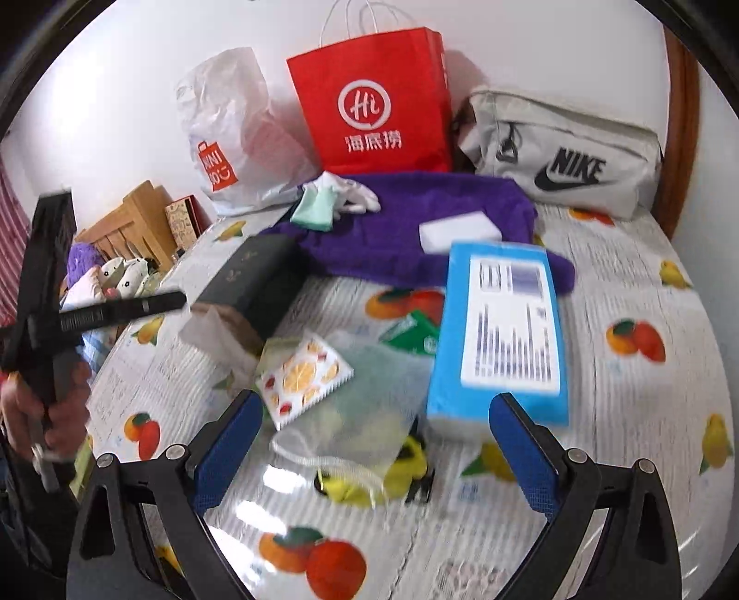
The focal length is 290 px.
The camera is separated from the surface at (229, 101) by 32cm.
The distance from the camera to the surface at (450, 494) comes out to 16cm.
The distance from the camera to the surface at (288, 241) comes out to 29cm.
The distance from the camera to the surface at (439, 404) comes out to 15cm.
